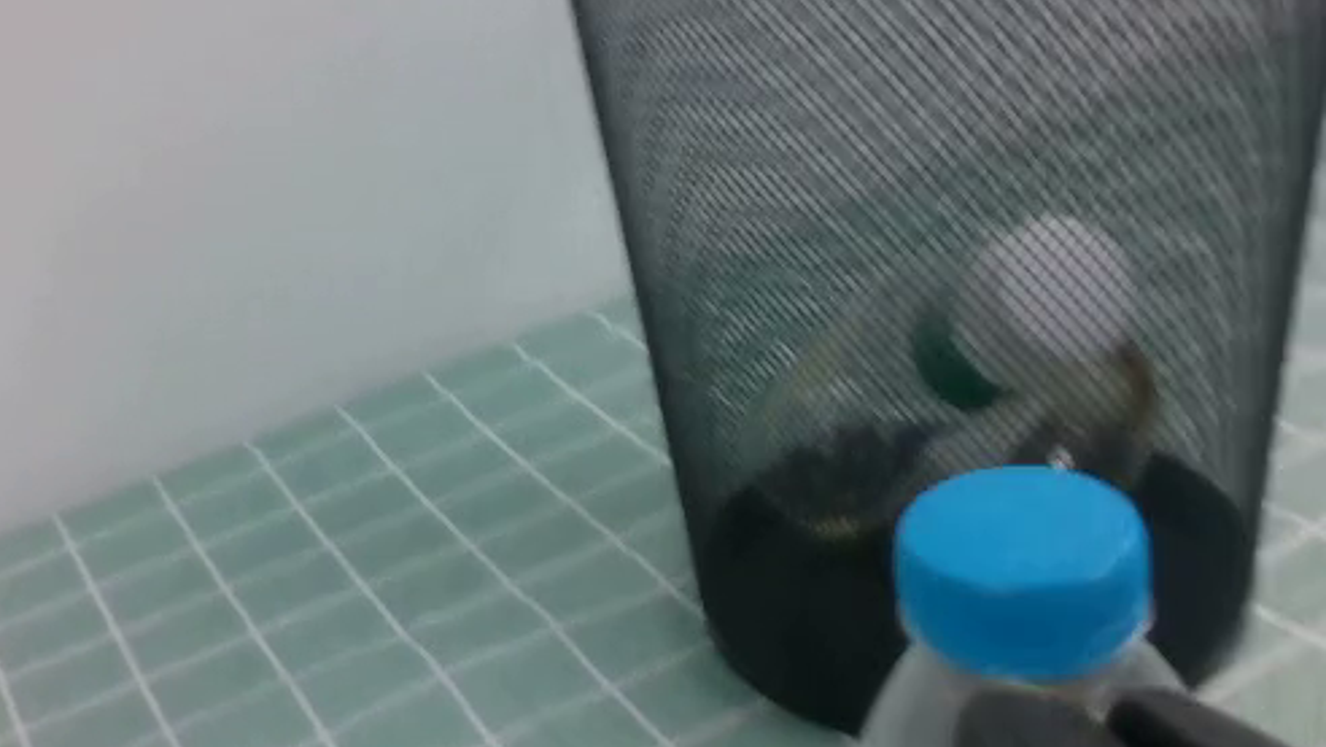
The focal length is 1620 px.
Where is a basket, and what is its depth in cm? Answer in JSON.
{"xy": [950, 206], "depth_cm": 40.0}
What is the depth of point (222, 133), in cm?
71.2
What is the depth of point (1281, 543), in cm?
55.8
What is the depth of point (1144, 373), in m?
0.422
